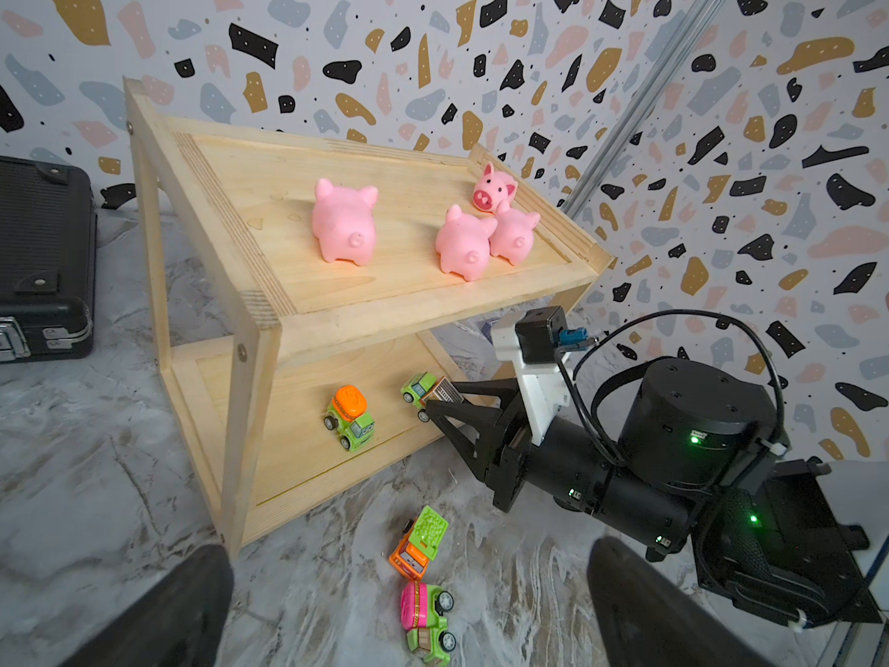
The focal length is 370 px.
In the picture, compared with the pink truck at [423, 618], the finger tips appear higher.
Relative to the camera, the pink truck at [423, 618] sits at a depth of 275 mm.
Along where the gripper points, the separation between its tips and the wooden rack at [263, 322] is 54 mm.
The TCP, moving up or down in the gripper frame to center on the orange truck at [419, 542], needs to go 182 mm down.
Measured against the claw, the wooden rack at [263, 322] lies left.
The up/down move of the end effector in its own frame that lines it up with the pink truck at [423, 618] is 203 mm down.
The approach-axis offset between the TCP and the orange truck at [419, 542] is 143 mm.
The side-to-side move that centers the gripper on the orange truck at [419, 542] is 9 mm right.
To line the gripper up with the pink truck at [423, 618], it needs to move 11 mm right.
